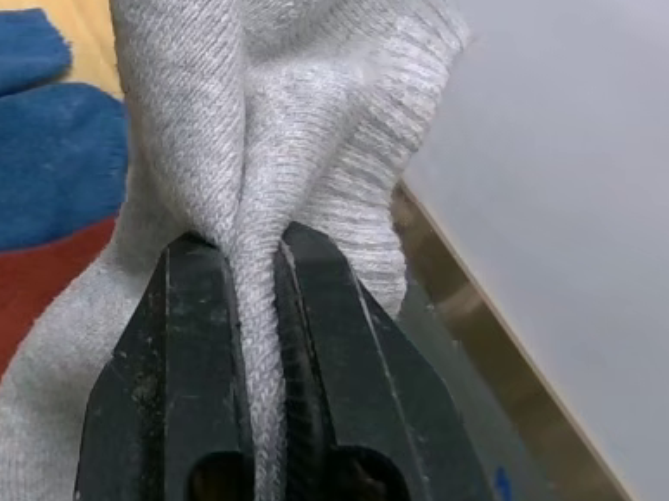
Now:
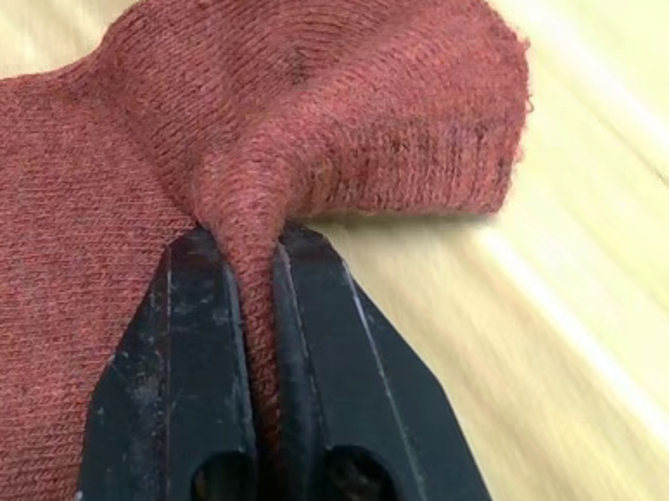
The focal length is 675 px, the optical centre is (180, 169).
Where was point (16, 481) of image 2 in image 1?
out of view
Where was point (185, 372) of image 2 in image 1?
on the gripper
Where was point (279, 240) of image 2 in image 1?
on the gripper
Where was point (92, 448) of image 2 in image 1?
on the gripper
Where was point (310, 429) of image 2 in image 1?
on the gripper
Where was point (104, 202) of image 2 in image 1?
out of view
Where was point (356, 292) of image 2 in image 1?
on the gripper
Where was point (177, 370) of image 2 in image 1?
on the gripper
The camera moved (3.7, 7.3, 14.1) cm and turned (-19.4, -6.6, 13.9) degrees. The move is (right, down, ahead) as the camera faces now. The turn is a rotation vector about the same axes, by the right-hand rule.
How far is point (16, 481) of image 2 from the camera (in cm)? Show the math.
In image 1: out of view, so can't triangulate
Depth ≈ 8.3 cm
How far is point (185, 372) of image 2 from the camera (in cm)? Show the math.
In image 1: it moves with the camera, so can't triangulate
Depth ≈ 6.6 cm
